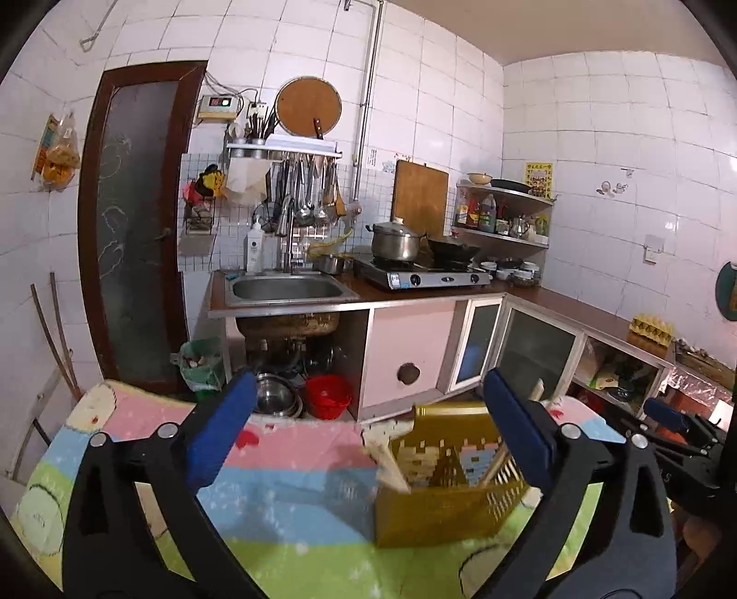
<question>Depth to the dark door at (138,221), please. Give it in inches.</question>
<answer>41.6</answer>
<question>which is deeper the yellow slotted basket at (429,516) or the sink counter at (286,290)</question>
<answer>sink counter</answer>
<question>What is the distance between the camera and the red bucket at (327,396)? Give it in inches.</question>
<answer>50.5</answer>
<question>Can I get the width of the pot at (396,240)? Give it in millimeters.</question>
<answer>230</answer>
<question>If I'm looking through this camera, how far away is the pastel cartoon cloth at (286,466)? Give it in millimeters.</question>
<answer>330</answer>
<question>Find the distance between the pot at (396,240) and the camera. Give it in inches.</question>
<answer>52.0</answer>
